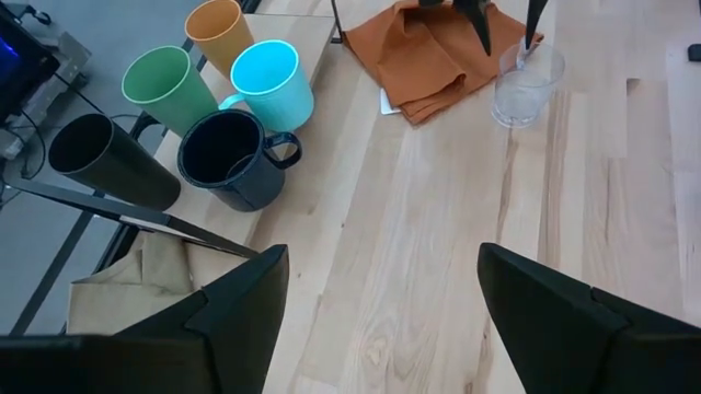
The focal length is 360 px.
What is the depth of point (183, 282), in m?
0.461
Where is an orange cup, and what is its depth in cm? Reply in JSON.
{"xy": [217, 31], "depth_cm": 49.1}
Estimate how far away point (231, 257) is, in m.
0.479
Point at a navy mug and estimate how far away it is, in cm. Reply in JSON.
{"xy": [230, 164], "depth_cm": 46.6}
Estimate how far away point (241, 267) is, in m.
0.088
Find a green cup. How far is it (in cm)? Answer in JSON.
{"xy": [176, 91], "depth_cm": 39.1}
